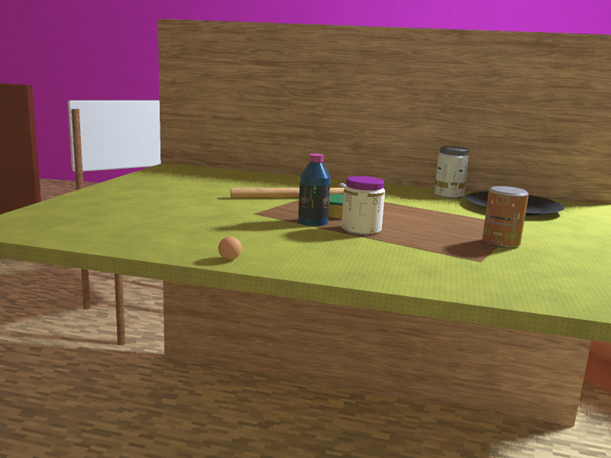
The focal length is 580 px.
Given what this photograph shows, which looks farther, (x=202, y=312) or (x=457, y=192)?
(x=202, y=312)

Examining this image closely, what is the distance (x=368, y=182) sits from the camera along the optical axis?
1.157 m

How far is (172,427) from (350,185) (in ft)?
3.159

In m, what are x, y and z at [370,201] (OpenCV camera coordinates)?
(0.128, -0.055, 1.159)

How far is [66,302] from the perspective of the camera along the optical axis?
2.488 metres

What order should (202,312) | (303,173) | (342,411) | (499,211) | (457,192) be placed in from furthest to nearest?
1. (202,312)
2. (342,411)
3. (457,192)
4. (303,173)
5. (499,211)

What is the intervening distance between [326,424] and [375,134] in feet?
2.849

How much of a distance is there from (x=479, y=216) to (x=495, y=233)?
0.254 metres

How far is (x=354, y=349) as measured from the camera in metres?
1.896

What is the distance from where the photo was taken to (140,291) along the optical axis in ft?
8.658

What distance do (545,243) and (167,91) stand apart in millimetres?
1204

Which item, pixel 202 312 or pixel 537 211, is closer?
pixel 537 211

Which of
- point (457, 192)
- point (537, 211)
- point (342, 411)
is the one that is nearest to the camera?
point (537, 211)

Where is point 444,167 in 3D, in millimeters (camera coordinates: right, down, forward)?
(368, -162, 1544)

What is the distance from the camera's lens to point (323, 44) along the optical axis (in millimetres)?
1673

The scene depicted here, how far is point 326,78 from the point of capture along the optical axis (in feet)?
5.562

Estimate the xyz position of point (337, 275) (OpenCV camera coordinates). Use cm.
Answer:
(5.2, 7.5, 95.3)

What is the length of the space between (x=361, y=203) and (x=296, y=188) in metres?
0.341

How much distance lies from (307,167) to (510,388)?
1.060 meters

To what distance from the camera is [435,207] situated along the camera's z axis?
1.459m

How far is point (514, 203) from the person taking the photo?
1115mm

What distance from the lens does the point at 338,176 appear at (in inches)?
69.35
